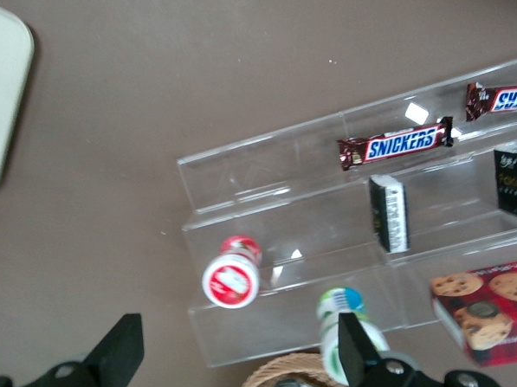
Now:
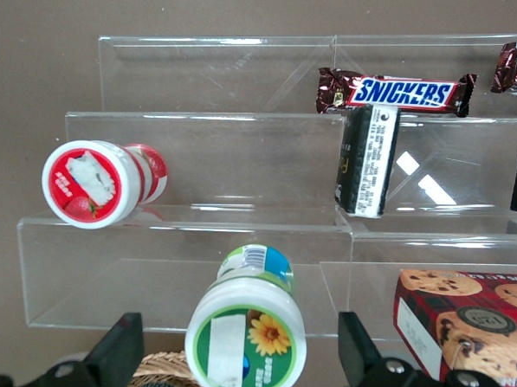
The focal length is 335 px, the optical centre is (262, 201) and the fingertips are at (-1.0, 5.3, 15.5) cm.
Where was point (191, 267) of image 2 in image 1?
[299, 310]
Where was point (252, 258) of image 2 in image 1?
[339, 300]
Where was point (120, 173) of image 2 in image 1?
[249, 273]
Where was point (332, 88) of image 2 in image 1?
[350, 153]
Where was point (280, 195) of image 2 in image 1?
[336, 241]
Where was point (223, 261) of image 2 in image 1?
[319, 302]
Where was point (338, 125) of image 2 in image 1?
[363, 187]
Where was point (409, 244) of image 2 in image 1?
[431, 260]
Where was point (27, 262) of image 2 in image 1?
[200, 331]
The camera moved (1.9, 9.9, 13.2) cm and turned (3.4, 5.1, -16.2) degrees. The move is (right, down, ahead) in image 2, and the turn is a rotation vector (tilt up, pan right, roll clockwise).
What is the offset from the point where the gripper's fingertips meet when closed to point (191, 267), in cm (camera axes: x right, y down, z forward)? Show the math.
In image 1: (299, 310)
Lens distortion: small
Corrected for the turn = (299, 310) rotated by (-3.4, -5.1, 16.2) degrees = (235, 334)
Shift in y = 334 − 267 = 67 px
Pixels from centre = 334 − 201 = 133 px
Depth = (focal length × move down − pixels from centre × move ahead) / shift = (335 × 9.9 − 133 × 13.2) / 67 = (3316.5 − 1755.6) / 67 = 1560.9 / 67 = 23.3 cm
Right of the camera = (x − centre x) × depth / focal length = (191 − 262) × 23.3 / 335 = -4.9 cm
Down from the camera = (y − centre y) × depth / focal length = (267 − 201) × 23.3 / 335 = 4.6 cm
From the fingertips = (right, down, depth) − fingertips = (-4.9, 4.6, 23.3) − (-1.0, 5.3, 15.5) = (-3.9, -0.7, 7.8) cm
Between the fingers? no
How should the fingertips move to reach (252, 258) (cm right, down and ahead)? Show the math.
In image 1: (339, 300)
Lens distortion: small
Corrected for the turn = (339, 300) rotated by (-3.4, -5.1, 16.2) degrees = (276, 334)
Shift in y = 334 − 258 = 76 px
Pixels from centre = 334 − 201 = 133 px
Depth = (focal length × move down − pixels from centre × move ahead) / shift = (335 × 9.9 − 133 × 13.2) / 76 = (3316.5 − 1755.6) / 76 = 1560.9 / 76 = 20.5 cm
Right of the camera = (x − centre x) × depth / focal length = (252 − 262) × 20.5 / 335 = -0.6 cm
Down from the camera = (y − centre y) × depth / focal length = (258 − 201) × 20.5 / 335 = 3.5 cm
From the fingertips = (right, down, depth) − fingertips = (-0.6, 3.5, 20.5) − (-1.0, 5.3, 15.5) = (0.4, -1.8, 5.0) cm
Between the fingers? no
